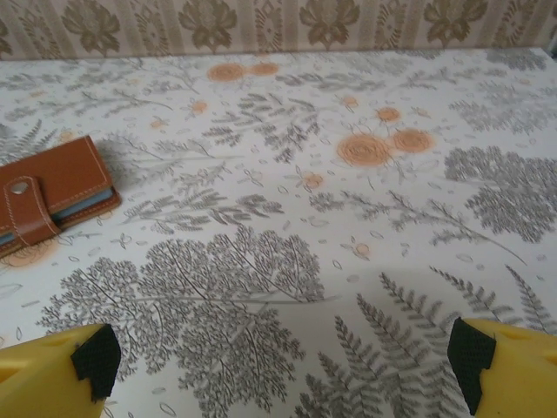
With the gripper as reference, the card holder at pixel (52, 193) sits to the left.
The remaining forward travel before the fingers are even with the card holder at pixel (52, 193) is 13.5cm.
